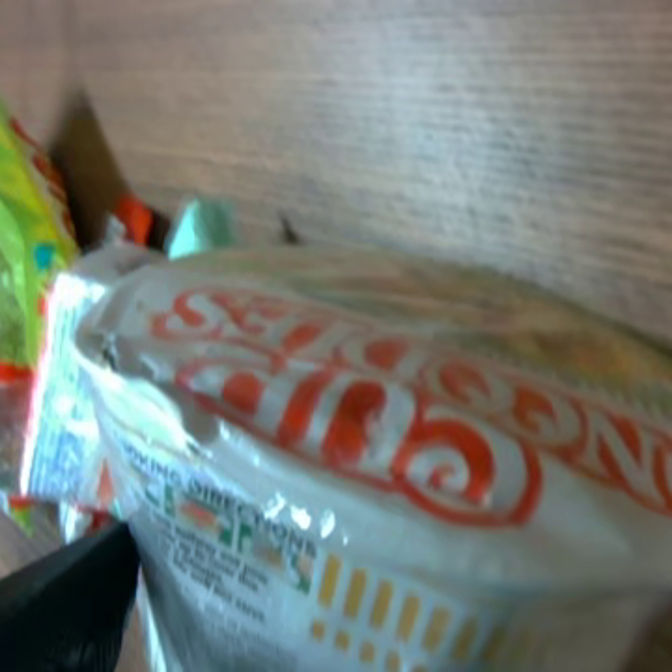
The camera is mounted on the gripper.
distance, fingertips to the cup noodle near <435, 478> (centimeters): 2.8
